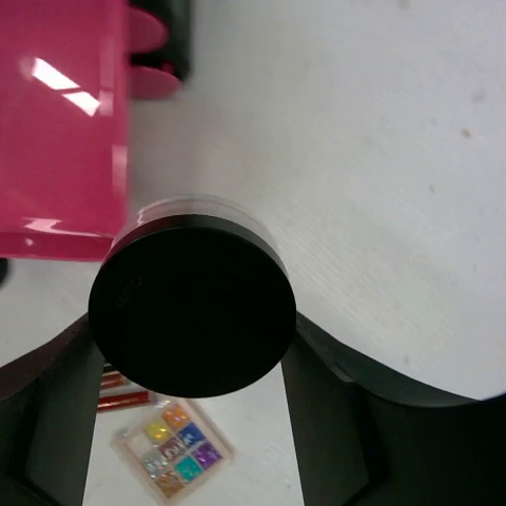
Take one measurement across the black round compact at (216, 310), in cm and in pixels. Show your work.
Physical size ≈ 5.9 cm
Endpoints: (107, 256), (288, 347)
Size in the image = √((288 - 107)² + (347 - 256)²) = 203 px
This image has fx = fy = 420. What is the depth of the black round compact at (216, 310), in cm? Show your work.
Distance = focal length × physical size / size in the image = 420 × 5.9 / 203 = 12.2 cm
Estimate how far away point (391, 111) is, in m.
0.308
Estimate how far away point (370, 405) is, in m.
0.068
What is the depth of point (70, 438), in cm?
10.2
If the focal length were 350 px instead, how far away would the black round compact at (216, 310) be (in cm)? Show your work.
Distance = focal length × physical size / size in the image = 350 × 5.9 / 203 = 10.2 cm
